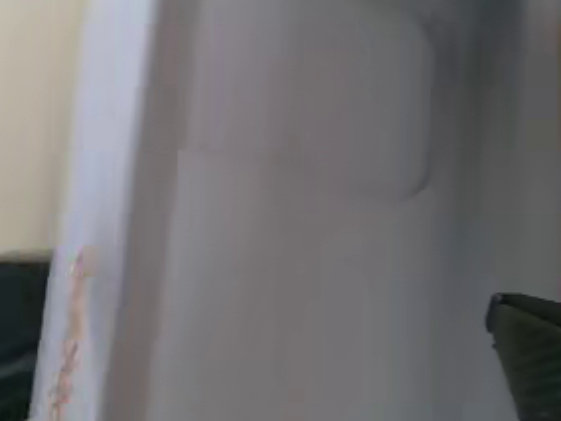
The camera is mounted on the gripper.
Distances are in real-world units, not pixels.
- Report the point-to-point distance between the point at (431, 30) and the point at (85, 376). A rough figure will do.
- 0.11 m
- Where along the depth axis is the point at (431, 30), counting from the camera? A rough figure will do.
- 0.17 m
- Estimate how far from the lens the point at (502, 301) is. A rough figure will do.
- 0.10 m
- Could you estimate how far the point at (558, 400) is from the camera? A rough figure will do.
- 0.09 m
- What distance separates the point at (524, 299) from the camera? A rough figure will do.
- 0.10 m
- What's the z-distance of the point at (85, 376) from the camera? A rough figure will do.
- 0.10 m
